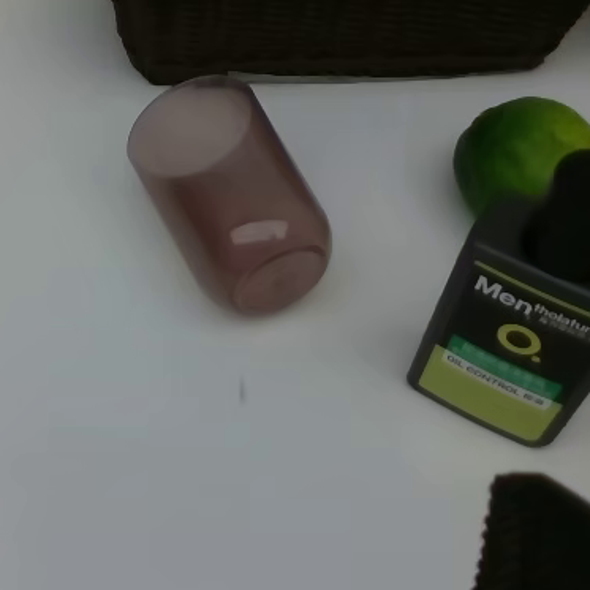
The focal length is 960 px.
sideways + vertical offset from gripper axis to the dark basket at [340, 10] 91 mm to the right and 9 mm up.
How far left/right must the TCP travel to sit in line with the cup? Roughly 30 mm to the right.
How far apart sideways are the gripper tips and the green fruit, and in what direction? Close to 164 mm to the right.
If we only count the gripper's forward direction, how far is the green fruit from the fingertips? Still 324 mm.
